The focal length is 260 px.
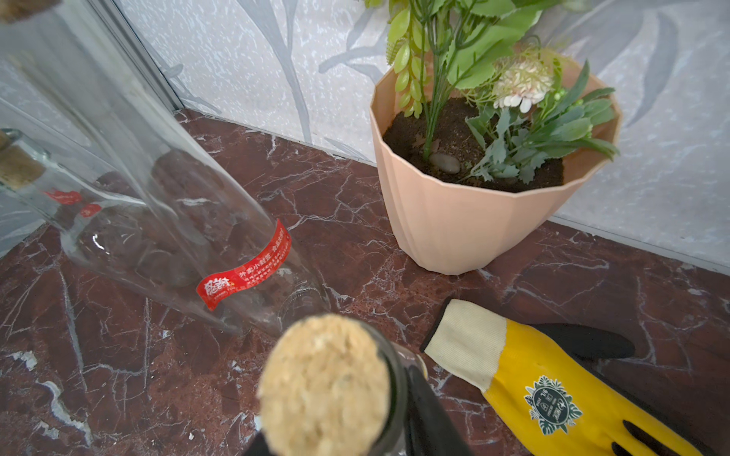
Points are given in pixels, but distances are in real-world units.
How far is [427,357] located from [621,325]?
0.720 feet

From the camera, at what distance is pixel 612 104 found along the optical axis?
0.199 meters

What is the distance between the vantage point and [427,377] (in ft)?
0.922

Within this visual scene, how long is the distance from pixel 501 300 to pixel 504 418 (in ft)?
0.384

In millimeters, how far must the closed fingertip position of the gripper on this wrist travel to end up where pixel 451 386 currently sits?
231

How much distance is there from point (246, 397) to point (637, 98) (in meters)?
0.501

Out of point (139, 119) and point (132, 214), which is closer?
point (139, 119)

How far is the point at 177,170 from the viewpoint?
0.115 meters

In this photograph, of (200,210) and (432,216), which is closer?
(200,210)

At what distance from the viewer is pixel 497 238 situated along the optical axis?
22.6 centimetres

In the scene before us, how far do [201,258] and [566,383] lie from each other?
329mm

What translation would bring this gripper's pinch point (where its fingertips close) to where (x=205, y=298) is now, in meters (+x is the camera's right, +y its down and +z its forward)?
(-0.092, -0.012, 0.060)

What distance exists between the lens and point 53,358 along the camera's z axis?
1.102 ft

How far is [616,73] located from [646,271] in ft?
0.739

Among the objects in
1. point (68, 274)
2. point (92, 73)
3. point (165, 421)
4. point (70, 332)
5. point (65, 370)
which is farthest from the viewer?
point (68, 274)

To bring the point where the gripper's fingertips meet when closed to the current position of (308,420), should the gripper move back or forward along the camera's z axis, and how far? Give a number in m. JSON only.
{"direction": "back", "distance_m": 0.047}

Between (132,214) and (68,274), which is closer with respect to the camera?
(132,214)

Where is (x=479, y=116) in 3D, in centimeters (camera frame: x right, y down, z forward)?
(11.4, -9.8, 23.7)

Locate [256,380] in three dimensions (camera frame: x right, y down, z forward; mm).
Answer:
(-117, 163, 297)

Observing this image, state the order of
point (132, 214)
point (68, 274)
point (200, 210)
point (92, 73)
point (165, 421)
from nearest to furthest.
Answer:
point (92, 73) → point (200, 210) → point (132, 214) → point (165, 421) → point (68, 274)

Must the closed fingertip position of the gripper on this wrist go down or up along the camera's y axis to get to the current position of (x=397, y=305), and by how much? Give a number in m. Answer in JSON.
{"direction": "down", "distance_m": 0.039}

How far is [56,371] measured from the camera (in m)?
0.327

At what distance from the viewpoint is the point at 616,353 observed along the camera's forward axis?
0.859 feet

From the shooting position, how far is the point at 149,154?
0.106 m

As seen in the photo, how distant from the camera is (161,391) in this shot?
0.302 metres

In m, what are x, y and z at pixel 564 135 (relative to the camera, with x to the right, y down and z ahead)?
(0.148, -0.063, 0.182)

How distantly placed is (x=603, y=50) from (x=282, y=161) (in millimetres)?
444
